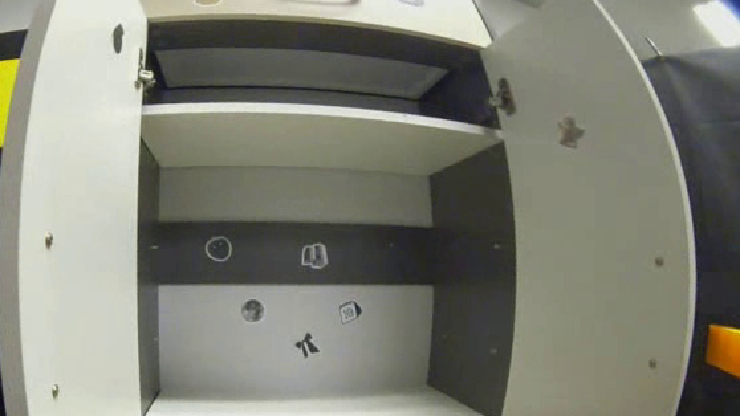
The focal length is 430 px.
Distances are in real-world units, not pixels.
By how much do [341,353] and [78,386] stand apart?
0.56 metres

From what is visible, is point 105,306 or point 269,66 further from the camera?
point 269,66

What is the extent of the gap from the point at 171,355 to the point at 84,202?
48.4 centimetres

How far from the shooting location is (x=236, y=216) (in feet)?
2.34

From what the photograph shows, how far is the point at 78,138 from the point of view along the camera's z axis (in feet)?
0.83

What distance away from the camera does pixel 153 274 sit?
57.9 centimetres

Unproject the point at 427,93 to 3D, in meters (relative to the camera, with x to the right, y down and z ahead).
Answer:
(0.130, -0.261, 0.829)

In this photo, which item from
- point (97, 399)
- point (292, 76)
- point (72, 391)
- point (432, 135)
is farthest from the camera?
point (292, 76)

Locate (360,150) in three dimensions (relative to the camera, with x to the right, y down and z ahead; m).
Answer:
(-0.012, -0.108, 0.703)

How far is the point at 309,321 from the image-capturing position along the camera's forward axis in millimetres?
716

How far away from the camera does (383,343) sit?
0.75 m

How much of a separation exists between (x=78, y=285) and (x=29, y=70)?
6.87 inches

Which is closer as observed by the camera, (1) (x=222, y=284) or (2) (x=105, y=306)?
(2) (x=105, y=306)

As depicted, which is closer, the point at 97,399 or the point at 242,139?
the point at 97,399

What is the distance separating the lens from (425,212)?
33.07 inches

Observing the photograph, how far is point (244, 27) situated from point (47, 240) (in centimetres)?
48.3

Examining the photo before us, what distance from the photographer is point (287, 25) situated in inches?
22.20

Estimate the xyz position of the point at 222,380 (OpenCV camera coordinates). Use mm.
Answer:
(-246, 338, 639)

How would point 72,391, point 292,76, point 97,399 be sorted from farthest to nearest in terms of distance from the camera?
point 292,76, point 97,399, point 72,391

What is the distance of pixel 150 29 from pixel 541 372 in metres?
0.72

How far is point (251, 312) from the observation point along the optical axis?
2.246ft

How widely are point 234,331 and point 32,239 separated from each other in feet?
1.79

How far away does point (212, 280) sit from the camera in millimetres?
674
